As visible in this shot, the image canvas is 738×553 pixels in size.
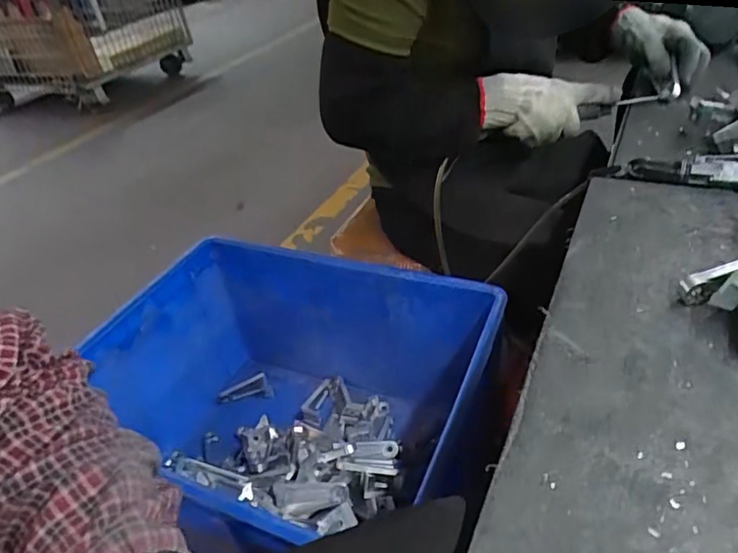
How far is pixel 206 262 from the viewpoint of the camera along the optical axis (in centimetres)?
95.1

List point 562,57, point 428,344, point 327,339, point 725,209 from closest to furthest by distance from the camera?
point 725,209 < point 428,344 < point 327,339 < point 562,57

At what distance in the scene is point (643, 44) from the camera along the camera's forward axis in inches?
35.33

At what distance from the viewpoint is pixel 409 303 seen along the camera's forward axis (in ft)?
2.779

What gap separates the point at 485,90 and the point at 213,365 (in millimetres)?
665

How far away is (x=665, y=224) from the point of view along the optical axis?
21.12 inches

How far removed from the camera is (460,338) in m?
0.833

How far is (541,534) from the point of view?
1.025 feet

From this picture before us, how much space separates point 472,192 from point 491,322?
19.0 cm

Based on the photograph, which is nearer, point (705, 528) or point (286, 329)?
point (705, 528)

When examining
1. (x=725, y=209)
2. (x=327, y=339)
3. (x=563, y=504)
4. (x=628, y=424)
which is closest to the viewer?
(x=563, y=504)

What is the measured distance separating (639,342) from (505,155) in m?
0.410

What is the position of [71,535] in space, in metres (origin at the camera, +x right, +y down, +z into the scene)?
(-0.128, 0.112, 0.246)

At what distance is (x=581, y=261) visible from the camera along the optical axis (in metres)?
0.506

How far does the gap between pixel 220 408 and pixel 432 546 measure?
0.740 metres

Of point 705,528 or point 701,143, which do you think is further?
point 701,143

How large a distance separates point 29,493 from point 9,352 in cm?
7.7

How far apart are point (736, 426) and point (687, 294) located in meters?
0.121

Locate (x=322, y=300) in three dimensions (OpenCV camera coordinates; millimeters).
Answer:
(-77, 39, 938)

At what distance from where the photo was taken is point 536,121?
29.04 inches

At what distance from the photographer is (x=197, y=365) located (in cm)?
96.2

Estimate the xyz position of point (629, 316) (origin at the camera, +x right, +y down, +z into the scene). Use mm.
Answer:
(207, 32, 438)

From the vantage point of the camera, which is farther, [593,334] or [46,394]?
[593,334]
